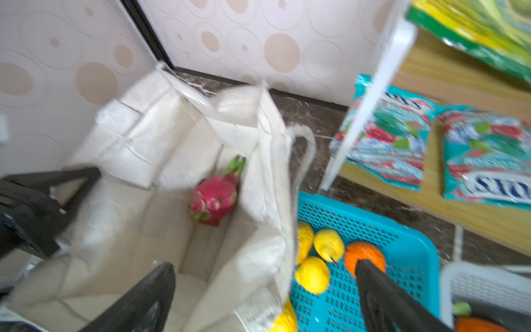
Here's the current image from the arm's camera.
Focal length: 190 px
- Suppose the picture were reflected as in a mirror. Where would the gripper sit relative to the dragon fruit located at <213, 199>, right or left?
- left
- Slicing the image top to bottom at a point between the dragon fruit located at <213, 199> and the orange round fruit located at <360, 250>, would the dragon fruit located at <213, 199> be in the left or right half?
- left
- Suppose a half-photo thumbnail must include the orange round fruit located at <360, 250>. Which half, right or left, should it show?
- right
